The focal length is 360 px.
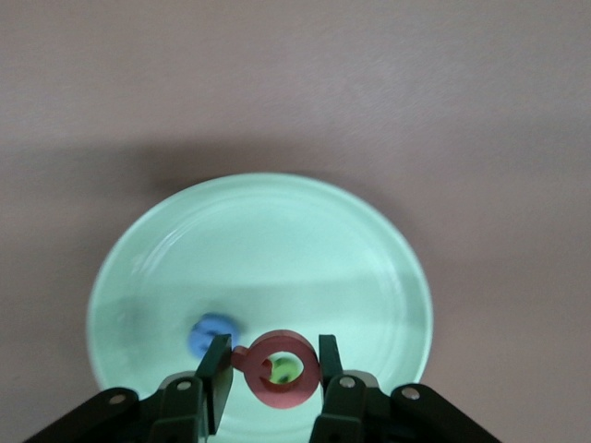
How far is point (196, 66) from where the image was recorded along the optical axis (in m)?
0.192

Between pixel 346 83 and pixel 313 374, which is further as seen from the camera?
pixel 346 83

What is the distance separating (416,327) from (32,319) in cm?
23.8

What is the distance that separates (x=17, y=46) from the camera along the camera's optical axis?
186 mm

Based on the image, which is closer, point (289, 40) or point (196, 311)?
point (289, 40)

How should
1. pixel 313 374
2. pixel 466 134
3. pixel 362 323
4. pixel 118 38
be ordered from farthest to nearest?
1. pixel 362 323
2. pixel 466 134
3. pixel 118 38
4. pixel 313 374

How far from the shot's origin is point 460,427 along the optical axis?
0.302ft

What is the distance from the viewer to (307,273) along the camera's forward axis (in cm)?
22.0

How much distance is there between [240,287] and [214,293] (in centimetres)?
1.6

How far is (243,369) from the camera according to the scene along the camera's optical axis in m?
0.150

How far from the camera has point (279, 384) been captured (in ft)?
0.506

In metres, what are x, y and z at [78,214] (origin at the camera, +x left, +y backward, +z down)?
(0.129, -0.208, -0.005)

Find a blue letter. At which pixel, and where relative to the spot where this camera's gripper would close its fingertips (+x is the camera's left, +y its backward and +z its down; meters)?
[200, 332], offset (0.049, -0.056, 0.008)

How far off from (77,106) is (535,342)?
12.75 inches

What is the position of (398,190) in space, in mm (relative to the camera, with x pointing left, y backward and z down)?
(-60, -213, -19)

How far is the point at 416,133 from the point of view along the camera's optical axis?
206mm

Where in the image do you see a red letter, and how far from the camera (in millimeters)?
(281, 368), 157 millimeters

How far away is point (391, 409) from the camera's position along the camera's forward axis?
0.107 meters

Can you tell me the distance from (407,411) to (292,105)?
0.158 m
